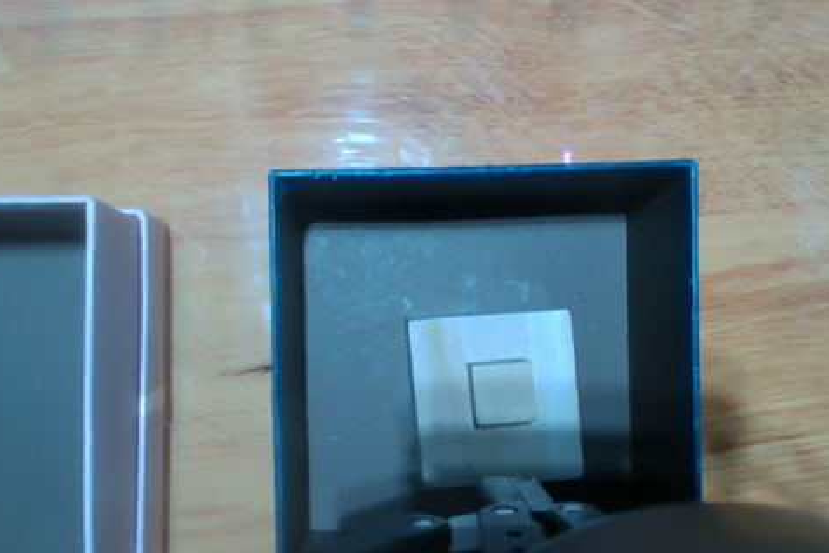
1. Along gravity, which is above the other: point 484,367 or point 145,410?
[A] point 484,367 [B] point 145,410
A
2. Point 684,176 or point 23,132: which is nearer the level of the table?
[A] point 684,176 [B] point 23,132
B
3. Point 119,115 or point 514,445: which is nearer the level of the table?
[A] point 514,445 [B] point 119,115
B
